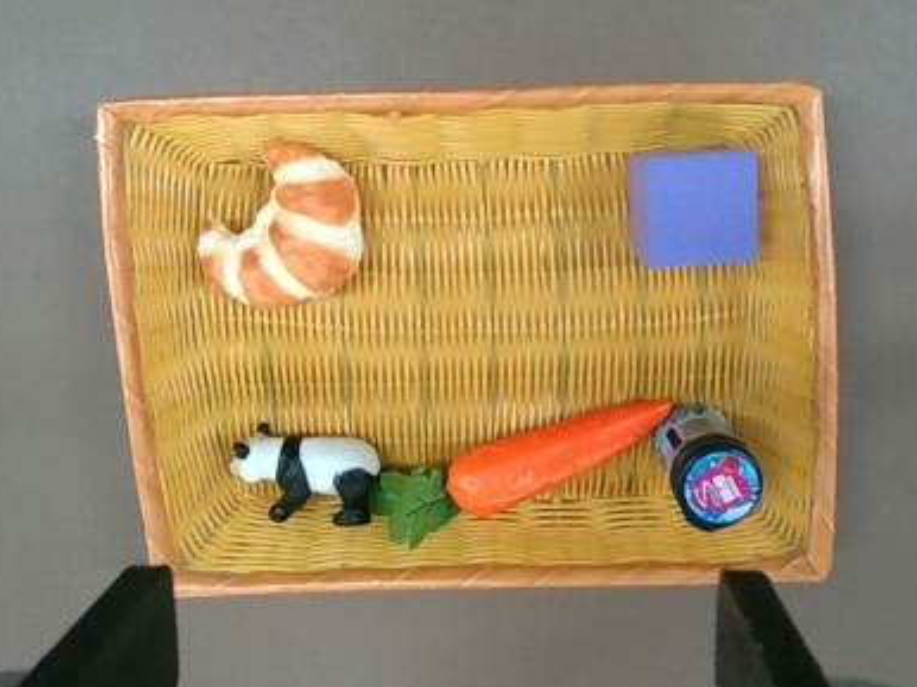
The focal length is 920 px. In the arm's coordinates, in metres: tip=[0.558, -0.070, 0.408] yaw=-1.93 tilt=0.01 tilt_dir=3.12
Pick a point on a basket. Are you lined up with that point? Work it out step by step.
Basket: pixel (500, 312)
Spot straight below the gripper: (486, 314)
Error right in the image ~ 0.008 m
Error up in the image ~ 0.001 m
Image right, in the arm's axes = (cos(yaw), sin(yaw)) = (cos(-1.93), sin(-1.93)) = (-0.352, -0.936)
Image up, in the arm's axes = (-sin(yaw), cos(yaw)) = (0.936, -0.352)
Move = error right * image right + error up * image up = 0.008 * (-0.352, -0.936) + 0.001 * (0.936, -0.352) = (-0.002, -0.008) m
Goal = tip + move = (0.558, -0.070) + (-0.002, -0.008) = (0.556, -0.078) m
Length of the move = sqrt((-0.002)**2 + (-0.008)**2) = 0.008 m
Lined up (within 0.02 m)? 0.008 < 0.02, so yes
